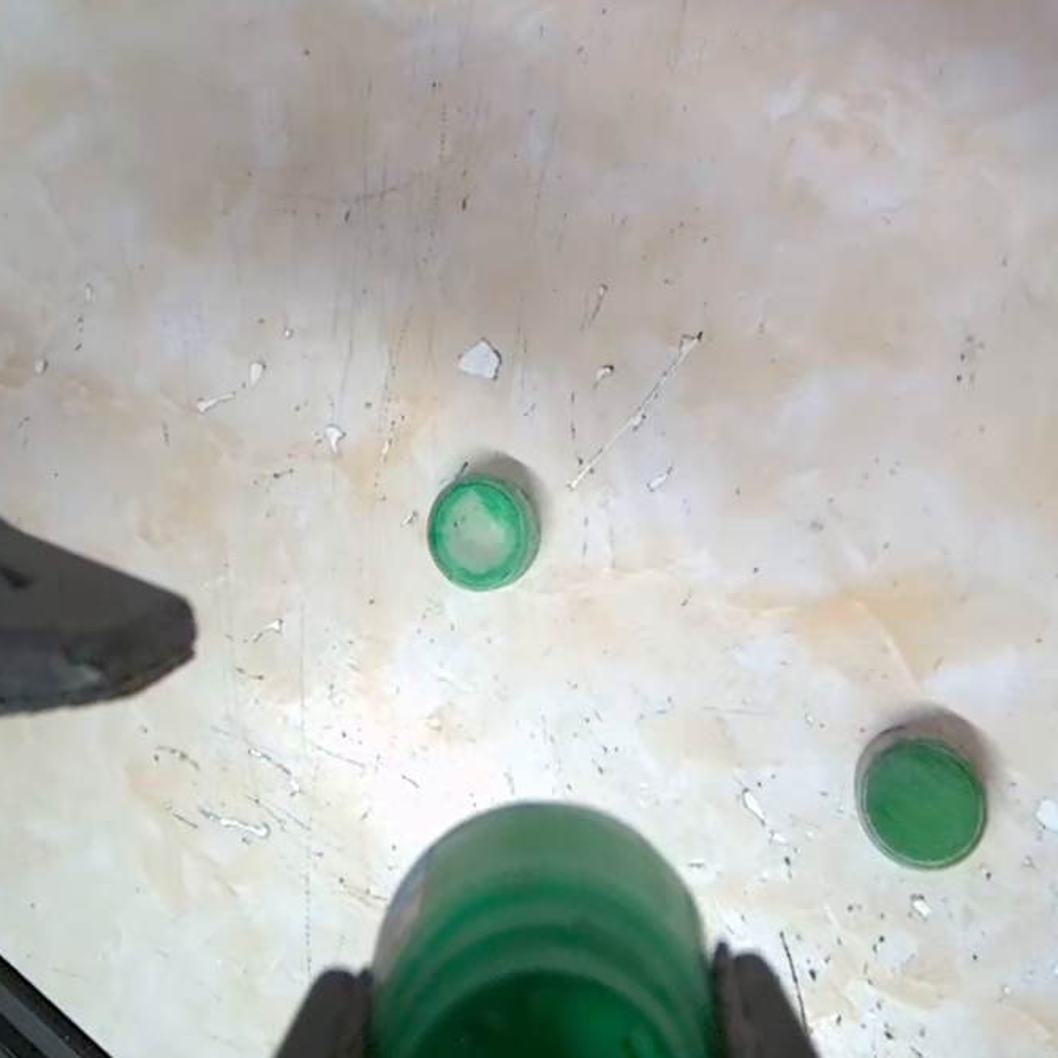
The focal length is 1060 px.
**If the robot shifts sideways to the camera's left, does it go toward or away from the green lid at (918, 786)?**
Away from.

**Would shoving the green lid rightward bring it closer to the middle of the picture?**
No.

